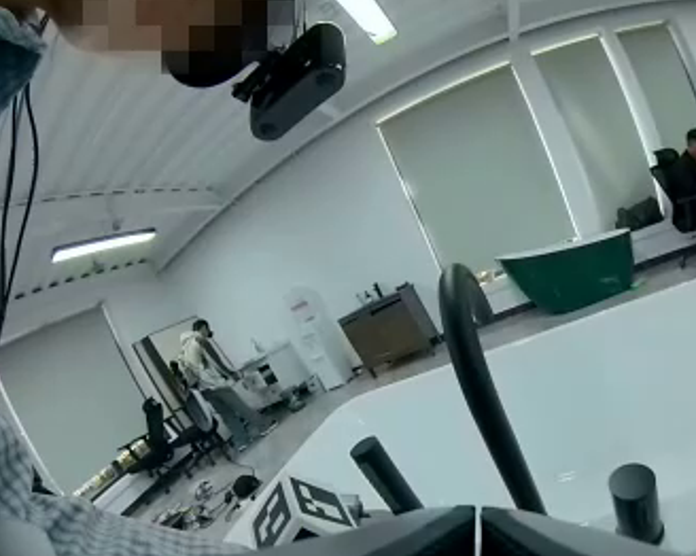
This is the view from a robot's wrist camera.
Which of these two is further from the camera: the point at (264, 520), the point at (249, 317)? The point at (249, 317) is the farther one.
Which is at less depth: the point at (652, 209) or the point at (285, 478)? the point at (285, 478)
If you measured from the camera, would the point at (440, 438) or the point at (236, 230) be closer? It's the point at (440, 438).
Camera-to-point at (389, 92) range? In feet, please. The depth is 11.2 feet.
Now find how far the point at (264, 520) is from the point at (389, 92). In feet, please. Roughly 12.8 feet in a straight line.
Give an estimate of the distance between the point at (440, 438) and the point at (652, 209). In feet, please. 10.6 feet or so.
